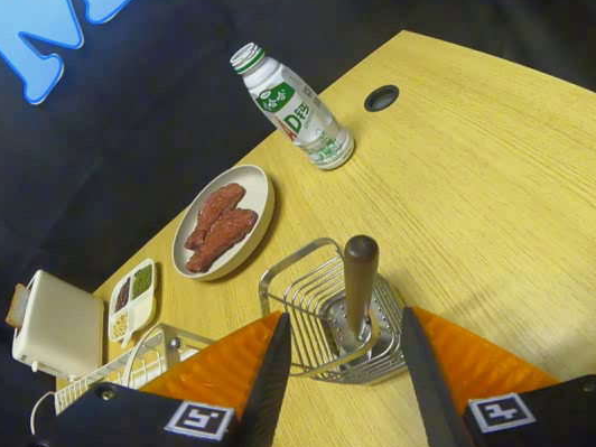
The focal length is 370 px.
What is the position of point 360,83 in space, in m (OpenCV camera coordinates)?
(0.093, -0.246, 0.521)

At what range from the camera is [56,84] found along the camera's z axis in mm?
484

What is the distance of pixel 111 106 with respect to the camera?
540mm

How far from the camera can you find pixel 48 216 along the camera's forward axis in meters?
0.61

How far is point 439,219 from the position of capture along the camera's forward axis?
30.4 cm

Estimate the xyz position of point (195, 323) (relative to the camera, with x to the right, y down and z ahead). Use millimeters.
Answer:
(-133, 149, 445)

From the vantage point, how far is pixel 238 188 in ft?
1.72

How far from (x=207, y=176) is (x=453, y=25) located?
0.61 meters

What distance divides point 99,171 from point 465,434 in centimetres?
68.5

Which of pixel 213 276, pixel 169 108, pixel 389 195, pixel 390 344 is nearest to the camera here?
pixel 390 344

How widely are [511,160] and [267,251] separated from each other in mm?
288

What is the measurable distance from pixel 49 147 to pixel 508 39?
0.94 m

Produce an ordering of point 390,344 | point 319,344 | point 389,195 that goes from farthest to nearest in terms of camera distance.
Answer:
point 389,195 → point 319,344 → point 390,344

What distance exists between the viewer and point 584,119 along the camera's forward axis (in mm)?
239

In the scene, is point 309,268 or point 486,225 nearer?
point 486,225

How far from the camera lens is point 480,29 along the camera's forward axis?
61.5cm

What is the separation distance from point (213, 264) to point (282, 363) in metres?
0.37

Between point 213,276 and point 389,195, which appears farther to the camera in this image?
point 213,276

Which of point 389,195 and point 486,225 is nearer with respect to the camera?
point 486,225

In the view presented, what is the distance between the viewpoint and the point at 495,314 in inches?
8.95

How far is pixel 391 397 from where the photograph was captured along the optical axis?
24.5 centimetres

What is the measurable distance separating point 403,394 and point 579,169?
244mm

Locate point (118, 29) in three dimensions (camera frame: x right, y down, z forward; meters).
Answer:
(-0.309, -0.339, 0.466)
